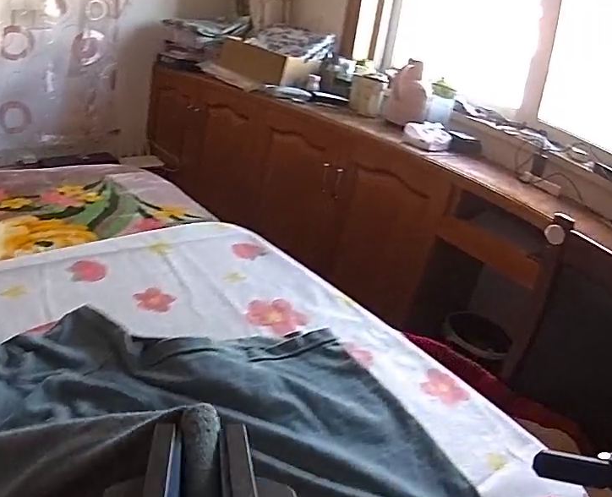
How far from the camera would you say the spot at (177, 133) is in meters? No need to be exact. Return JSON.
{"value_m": 2.2}
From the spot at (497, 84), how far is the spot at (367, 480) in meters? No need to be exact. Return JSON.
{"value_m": 1.7}
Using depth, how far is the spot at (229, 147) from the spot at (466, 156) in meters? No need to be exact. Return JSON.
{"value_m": 0.9}
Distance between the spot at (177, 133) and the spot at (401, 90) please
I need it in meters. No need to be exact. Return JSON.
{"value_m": 1.0}
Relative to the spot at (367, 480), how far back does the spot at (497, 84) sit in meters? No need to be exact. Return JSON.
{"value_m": 1.4}
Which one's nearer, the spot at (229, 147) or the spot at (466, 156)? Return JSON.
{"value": "spot at (466, 156)"}
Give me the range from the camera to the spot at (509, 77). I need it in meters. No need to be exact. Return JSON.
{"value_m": 1.7}
